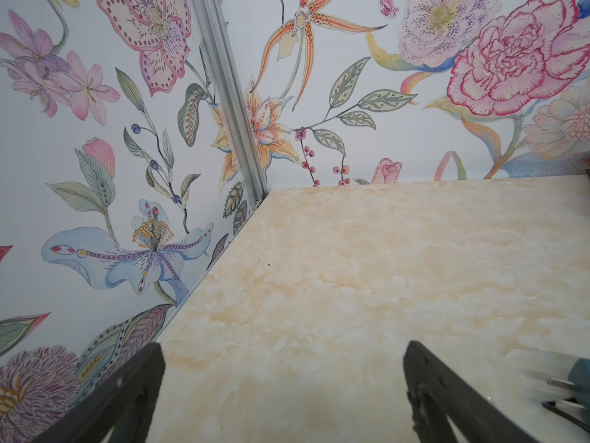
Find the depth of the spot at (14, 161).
Around 20.6 cm
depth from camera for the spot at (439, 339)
Around 22.2 cm
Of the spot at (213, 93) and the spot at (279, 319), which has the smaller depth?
The spot at (279, 319)
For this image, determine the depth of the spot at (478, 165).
Around 43.5 cm
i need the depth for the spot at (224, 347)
Around 25.4 cm
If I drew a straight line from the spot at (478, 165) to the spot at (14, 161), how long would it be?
Around 60.4 cm
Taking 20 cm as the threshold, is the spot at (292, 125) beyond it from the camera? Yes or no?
Yes
